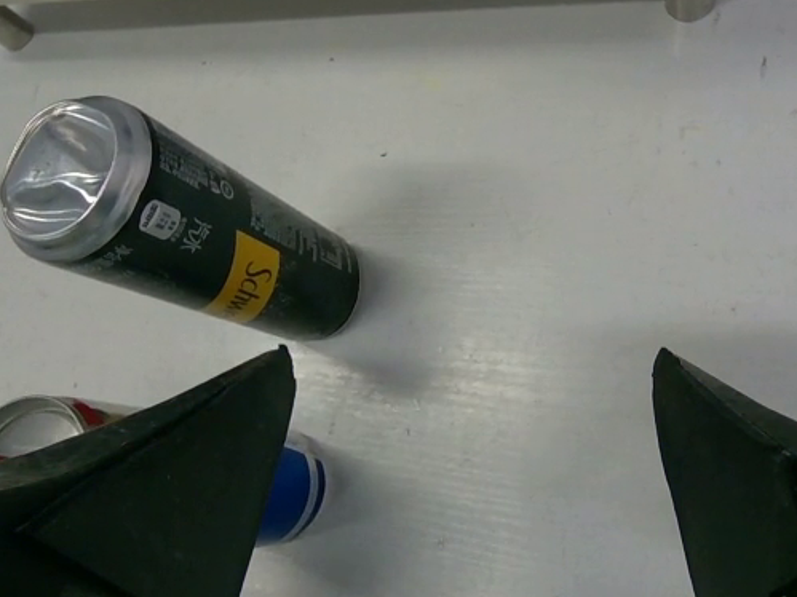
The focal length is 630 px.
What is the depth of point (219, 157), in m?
0.365
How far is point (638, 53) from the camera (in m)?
0.316
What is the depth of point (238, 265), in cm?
22.6
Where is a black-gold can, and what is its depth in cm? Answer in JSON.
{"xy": [112, 198], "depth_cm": 18.2}
